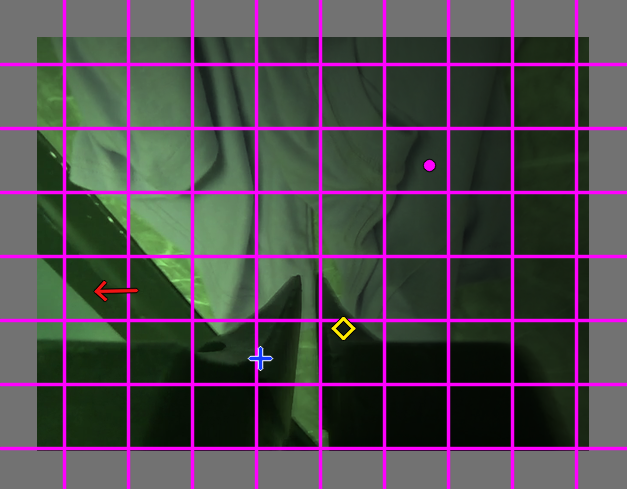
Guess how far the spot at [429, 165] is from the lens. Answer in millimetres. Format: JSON {"value_mm": 165}
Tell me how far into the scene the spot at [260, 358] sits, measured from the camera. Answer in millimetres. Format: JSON {"value_mm": 76}
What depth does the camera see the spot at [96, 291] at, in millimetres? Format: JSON {"value_mm": 329}
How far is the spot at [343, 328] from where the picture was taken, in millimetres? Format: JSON {"value_mm": 89}
